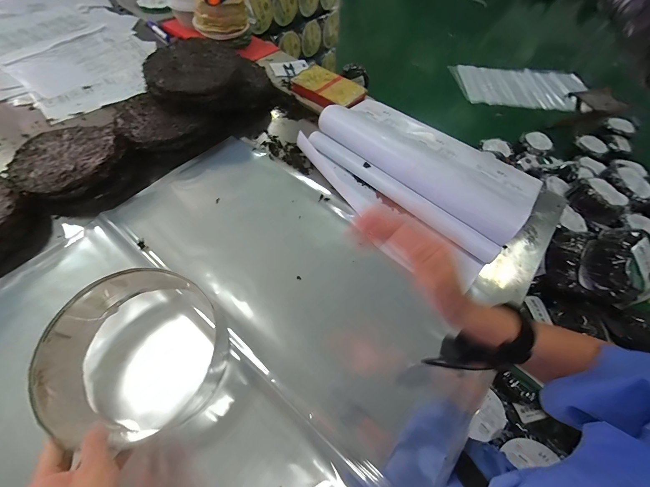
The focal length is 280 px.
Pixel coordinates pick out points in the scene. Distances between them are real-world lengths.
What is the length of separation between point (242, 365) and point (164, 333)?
15.7 centimetres

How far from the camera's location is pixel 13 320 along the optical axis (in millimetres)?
453

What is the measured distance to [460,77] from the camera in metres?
2.278

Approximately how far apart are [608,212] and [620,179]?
9.16 inches

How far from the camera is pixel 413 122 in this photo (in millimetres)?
739

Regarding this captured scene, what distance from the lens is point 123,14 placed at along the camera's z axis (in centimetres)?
102.7

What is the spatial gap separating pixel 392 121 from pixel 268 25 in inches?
38.45

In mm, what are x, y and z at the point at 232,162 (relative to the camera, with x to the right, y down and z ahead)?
(-221, -194, 668)

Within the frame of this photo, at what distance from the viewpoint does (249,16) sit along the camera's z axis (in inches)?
44.31

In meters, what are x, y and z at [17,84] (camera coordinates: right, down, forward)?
(-0.849, -0.440, 0.772)

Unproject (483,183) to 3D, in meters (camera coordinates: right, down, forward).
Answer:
(0.336, -0.128, 0.592)

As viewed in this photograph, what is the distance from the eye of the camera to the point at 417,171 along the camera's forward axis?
58.2 cm

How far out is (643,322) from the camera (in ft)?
2.660

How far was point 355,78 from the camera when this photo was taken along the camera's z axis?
74.57 inches

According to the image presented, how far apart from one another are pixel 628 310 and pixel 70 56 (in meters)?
1.828

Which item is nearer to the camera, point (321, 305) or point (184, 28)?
point (321, 305)

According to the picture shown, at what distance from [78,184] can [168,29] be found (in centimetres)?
78.5

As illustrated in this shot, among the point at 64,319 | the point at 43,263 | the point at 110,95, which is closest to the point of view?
the point at 64,319

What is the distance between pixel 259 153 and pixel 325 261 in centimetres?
33.3

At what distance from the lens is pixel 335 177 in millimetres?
611

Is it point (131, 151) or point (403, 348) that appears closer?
point (403, 348)

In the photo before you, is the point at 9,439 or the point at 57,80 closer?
the point at 9,439

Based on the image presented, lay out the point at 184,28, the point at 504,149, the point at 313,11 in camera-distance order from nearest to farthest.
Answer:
the point at 184,28
the point at 313,11
the point at 504,149
